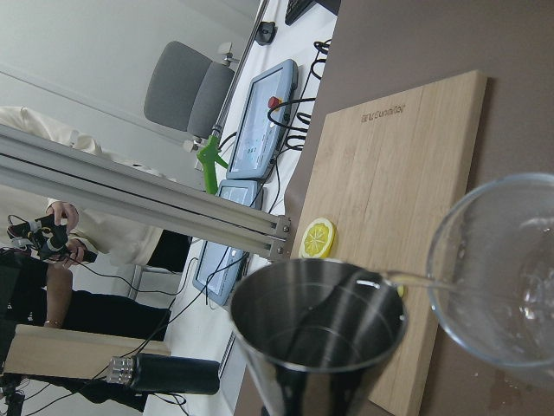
**Does the surface at (321,191) fall at a range of less than 20 centimetres from the camera?**
no

**What's the distance from my viewpoint to the surface at (173,112)? (in centimetres)**
Somewhere near 219.0 centimetres.

**What's the depth of the surface at (148,364) in this frame? (in centimetres)**
The depth is 80.2 centimetres.

**What is the depth value of the surface at (40,50)? (in centimetres)**
Depth: 216.1 centimetres.

